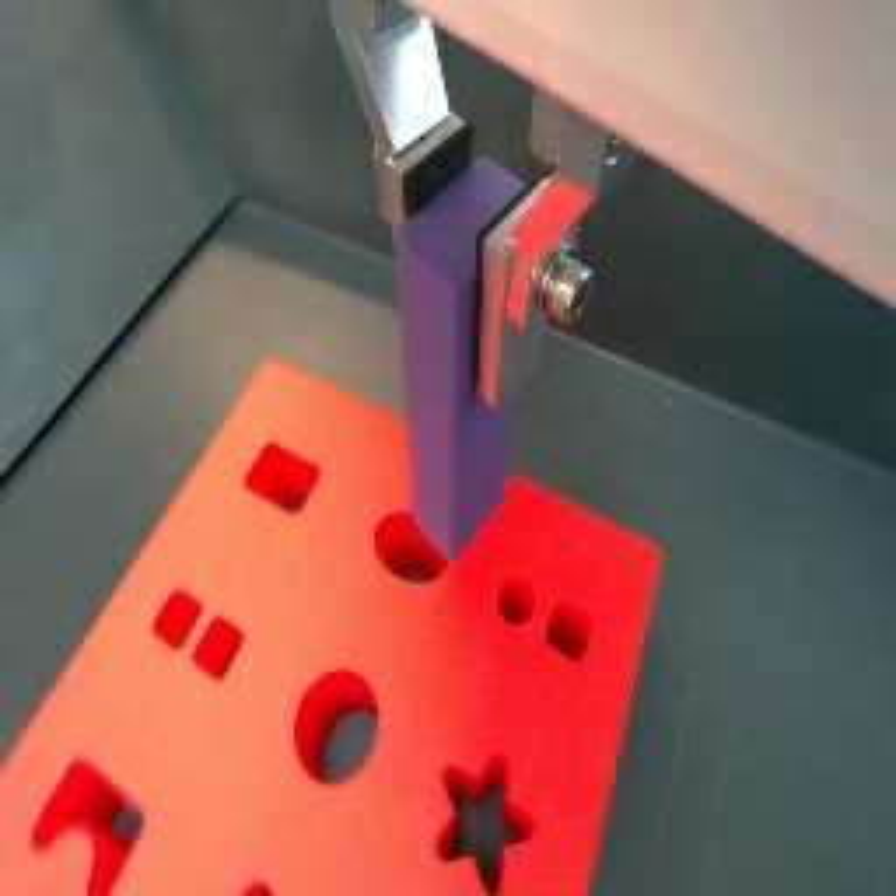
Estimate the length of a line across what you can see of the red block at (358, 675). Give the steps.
Physical size ≈ 23.8 cm
Edges: (98, 620), (622, 731)
Size in pixels = √((622 - 98)² + (731 - 620)²) = 536 px
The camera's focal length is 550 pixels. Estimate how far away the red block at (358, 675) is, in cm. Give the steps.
Distance = focal length · physical size / size in pixels = 550 · 23.8 / 536 = 24.4 cm
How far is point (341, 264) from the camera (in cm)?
42.6
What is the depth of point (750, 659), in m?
0.280
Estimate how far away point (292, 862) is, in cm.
20.7
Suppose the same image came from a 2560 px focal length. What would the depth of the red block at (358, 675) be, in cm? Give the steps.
Distance = focal length · physical size / size in pixels = 2560 · 23.8 / 536 = 113.7 cm
